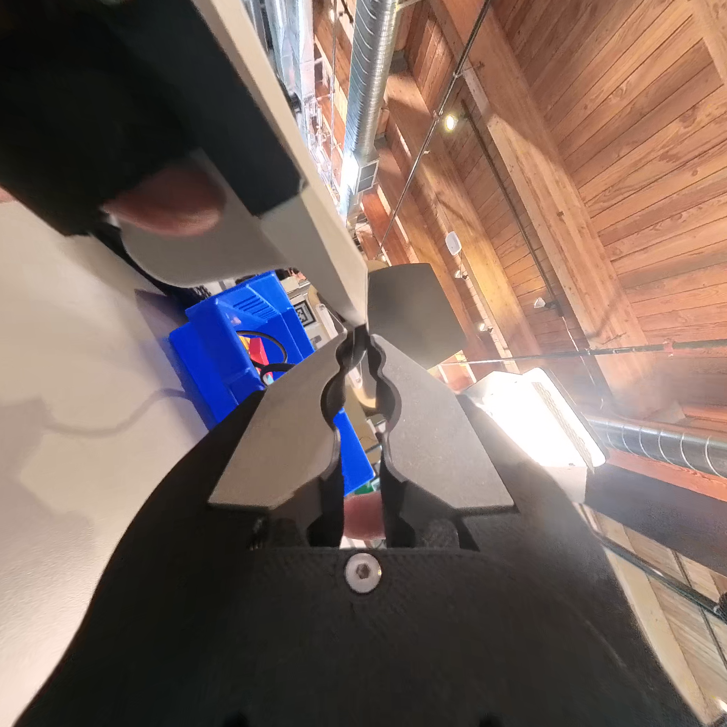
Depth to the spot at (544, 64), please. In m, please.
The spot at (544, 64) sits about 2.29 metres away.
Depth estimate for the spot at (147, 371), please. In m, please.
About 0.20 metres.
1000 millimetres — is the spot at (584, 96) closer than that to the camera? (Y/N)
N
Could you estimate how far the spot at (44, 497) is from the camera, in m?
The depth is 0.11 metres.
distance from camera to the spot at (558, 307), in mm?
It's about 3175 millimetres away.
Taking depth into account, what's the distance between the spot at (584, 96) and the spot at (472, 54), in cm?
approx 93 centimetres
